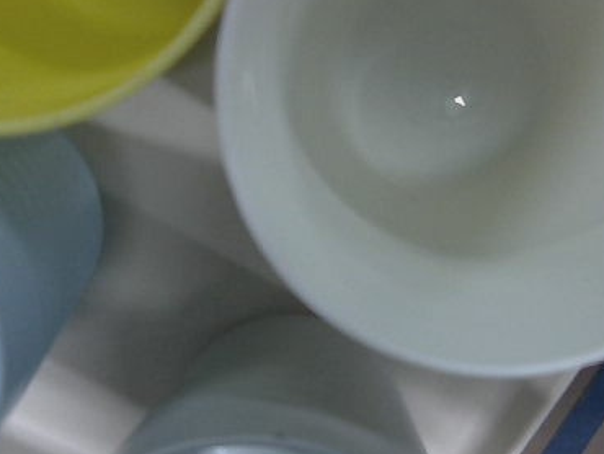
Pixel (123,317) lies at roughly 19.4 cm from the camera.
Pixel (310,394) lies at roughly 13.1 cm from the camera.
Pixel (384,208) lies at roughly 15.3 cm from the camera.
